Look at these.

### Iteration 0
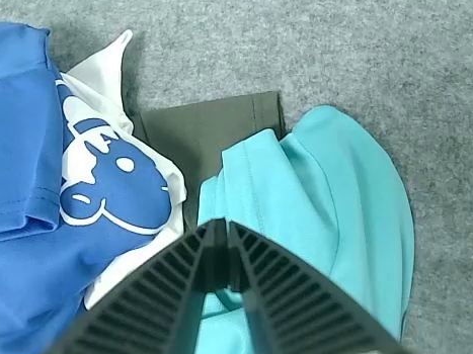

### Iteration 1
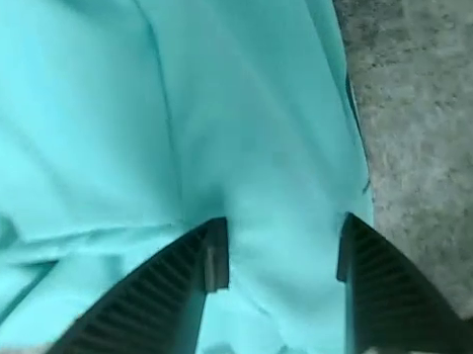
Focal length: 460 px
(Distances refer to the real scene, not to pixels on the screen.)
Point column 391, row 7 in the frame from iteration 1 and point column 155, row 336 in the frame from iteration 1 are 11.9 cm apart.
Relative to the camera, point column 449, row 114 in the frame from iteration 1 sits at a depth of 16.1 cm.
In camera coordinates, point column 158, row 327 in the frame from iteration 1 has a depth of 9.2 cm.
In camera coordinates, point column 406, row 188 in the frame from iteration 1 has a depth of 17.8 cm.
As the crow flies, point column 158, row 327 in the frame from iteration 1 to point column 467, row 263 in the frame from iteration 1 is 14.6 cm.
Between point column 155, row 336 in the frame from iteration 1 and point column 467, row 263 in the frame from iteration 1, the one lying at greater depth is point column 467, row 263 in the frame from iteration 1.
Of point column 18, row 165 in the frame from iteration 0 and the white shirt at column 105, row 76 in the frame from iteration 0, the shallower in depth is point column 18, row 165 in the frame from iteration 0.
